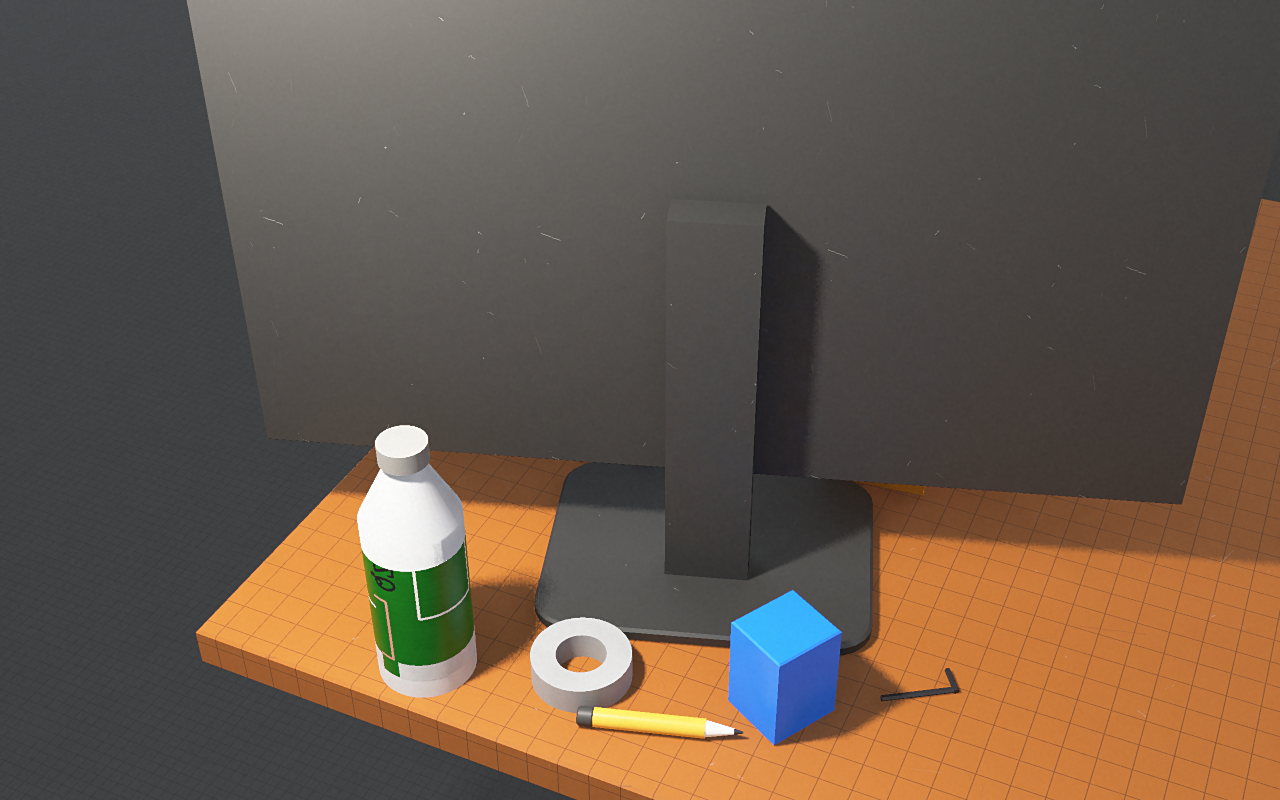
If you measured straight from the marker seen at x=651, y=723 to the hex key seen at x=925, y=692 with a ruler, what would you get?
17.2 cm

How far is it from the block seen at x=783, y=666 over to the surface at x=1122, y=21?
39.7 cm

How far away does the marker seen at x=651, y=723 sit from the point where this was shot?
95.0 cm

